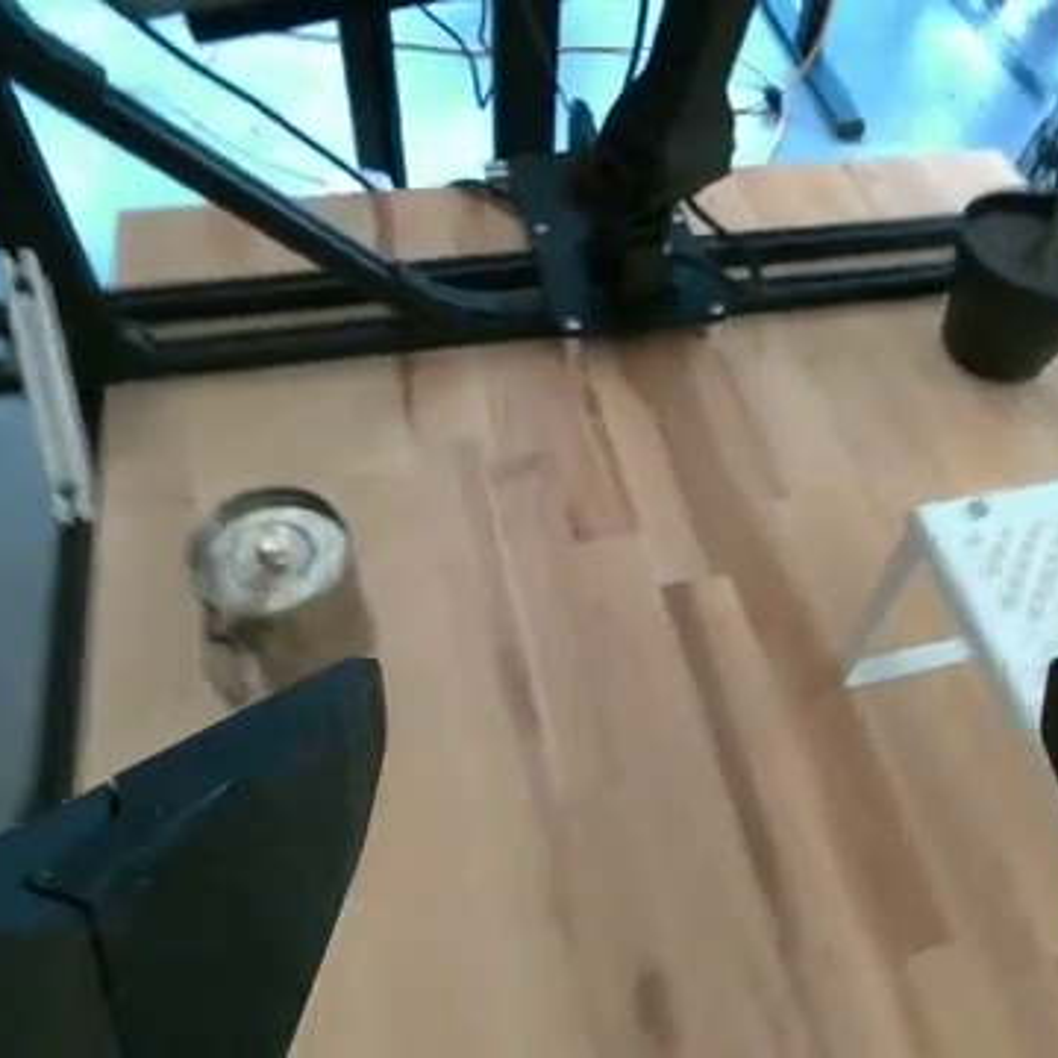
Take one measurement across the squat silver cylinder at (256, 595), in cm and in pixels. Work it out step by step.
Physical span ~ 7.0 cm
Opposite edges: (203, 610), (353, 569)
Span in the image = sqrt((353 - 203)**2 + (610 - 569)**2) = 156 px
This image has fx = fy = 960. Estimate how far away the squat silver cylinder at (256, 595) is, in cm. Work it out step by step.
Distance from the camera = focal length * physical span / span in the image = 960 * 7.0 / 156 = 43.1 cm
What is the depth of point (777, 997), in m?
0.446
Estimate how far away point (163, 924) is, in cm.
6.5
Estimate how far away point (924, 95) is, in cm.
265.8
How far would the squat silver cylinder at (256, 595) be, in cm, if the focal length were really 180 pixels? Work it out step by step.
Distance from the camera = focal length * physical span / span in the image = 180 * 7.0 / 156 = 8.1 cm
